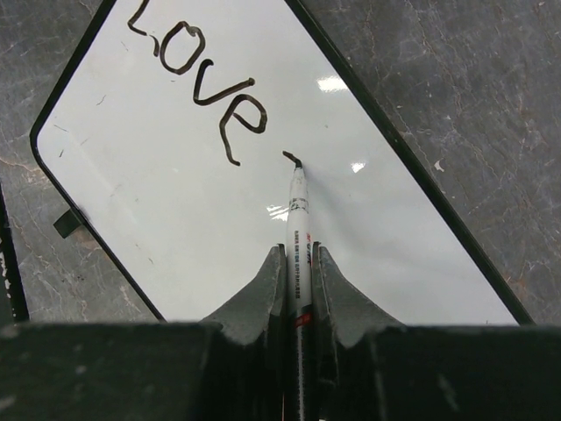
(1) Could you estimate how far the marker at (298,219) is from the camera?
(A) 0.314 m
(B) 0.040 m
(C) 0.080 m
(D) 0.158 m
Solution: (D)
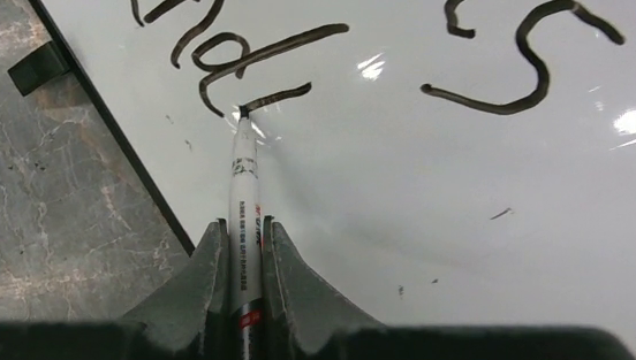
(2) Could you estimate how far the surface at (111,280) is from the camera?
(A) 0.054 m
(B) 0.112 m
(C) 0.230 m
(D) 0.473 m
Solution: (C)
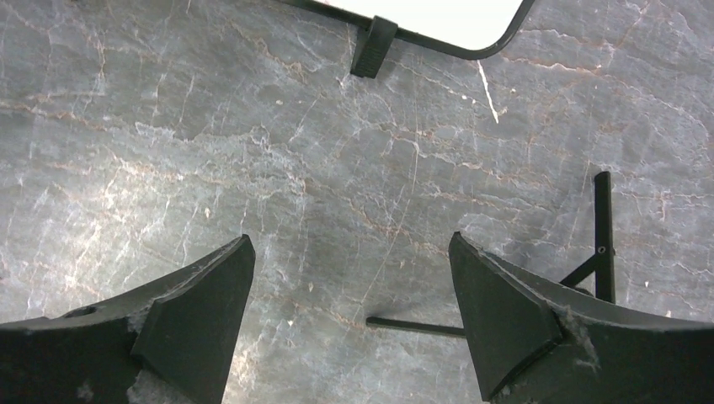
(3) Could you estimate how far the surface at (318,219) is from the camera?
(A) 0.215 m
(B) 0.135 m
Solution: (A)
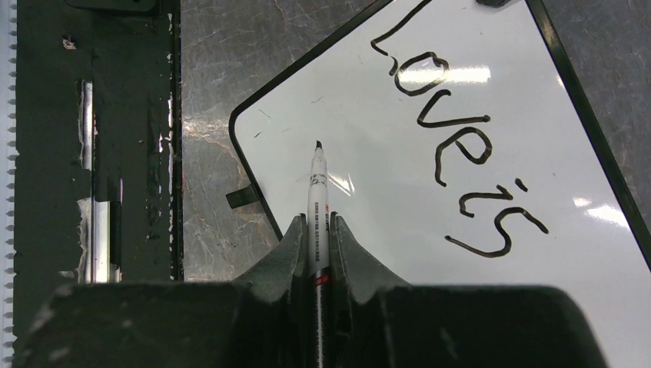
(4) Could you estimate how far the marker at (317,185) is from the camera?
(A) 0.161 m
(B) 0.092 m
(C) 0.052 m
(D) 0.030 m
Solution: (A)
